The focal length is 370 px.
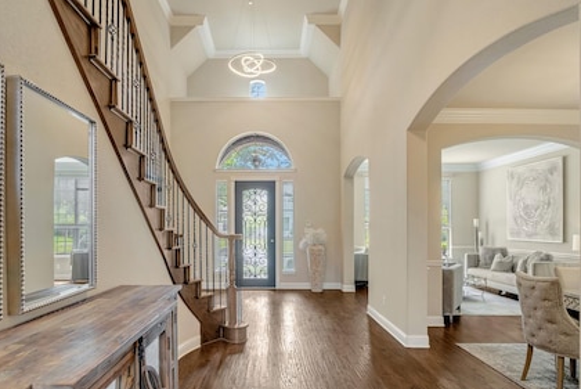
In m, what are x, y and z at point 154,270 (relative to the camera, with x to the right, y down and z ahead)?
(-1.15, 0.64, 3.02)

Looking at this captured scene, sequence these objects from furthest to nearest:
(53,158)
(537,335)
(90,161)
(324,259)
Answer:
(324,259)
(537,335)
(90,161)
(53,158)

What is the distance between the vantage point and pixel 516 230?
27.8 ft

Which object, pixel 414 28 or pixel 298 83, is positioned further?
pixel 298 83

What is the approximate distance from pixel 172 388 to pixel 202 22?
7387 mm

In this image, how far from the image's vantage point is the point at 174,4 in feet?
24.1

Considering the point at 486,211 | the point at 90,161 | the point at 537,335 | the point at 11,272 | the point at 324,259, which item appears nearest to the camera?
the point at 11,272

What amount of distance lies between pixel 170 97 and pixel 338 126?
11.5 ft

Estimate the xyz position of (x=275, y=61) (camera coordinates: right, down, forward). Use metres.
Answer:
(-0.36, -2.99, 8.85)

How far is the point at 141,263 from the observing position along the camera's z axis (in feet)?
9.10

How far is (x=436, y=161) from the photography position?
5055 mm

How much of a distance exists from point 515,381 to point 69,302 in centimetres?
344

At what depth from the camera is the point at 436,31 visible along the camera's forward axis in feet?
11.1

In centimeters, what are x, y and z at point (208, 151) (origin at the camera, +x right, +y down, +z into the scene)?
(-176, -88, 791)

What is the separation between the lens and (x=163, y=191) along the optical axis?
3825 millimetres

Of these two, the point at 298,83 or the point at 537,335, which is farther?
the point at 298,83

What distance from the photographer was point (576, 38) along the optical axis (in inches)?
135

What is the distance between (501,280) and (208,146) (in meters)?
6.29

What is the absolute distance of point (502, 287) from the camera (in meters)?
7.00

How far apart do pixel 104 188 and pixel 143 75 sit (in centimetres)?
123

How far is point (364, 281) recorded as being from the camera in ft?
27.3

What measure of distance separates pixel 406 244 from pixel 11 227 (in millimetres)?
3497

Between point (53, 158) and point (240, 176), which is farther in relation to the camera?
point (240, 176)
